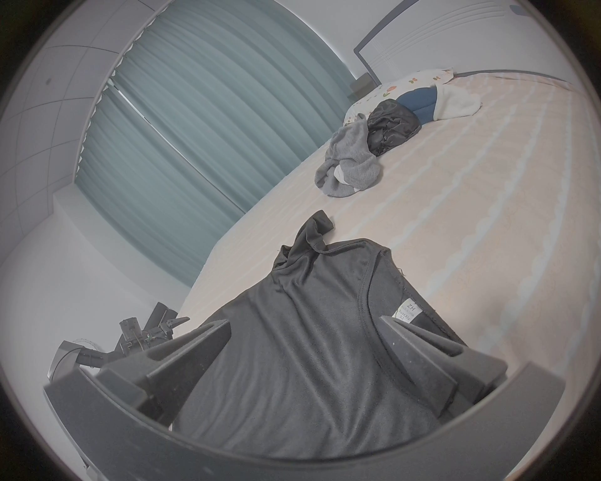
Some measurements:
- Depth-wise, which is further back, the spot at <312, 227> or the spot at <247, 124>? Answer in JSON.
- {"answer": "spot at <247, 124>"}
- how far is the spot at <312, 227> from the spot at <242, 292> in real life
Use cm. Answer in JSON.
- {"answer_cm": 25.0}
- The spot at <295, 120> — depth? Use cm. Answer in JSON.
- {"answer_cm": 123.4}
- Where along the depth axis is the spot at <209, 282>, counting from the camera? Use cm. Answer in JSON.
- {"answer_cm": 70.3}
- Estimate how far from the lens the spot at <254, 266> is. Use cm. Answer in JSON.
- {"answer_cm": 45.5}
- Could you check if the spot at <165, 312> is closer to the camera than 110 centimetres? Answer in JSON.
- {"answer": false}
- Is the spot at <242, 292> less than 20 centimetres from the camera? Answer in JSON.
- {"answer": false}
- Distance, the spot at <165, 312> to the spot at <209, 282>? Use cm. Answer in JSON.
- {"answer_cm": 188.3}
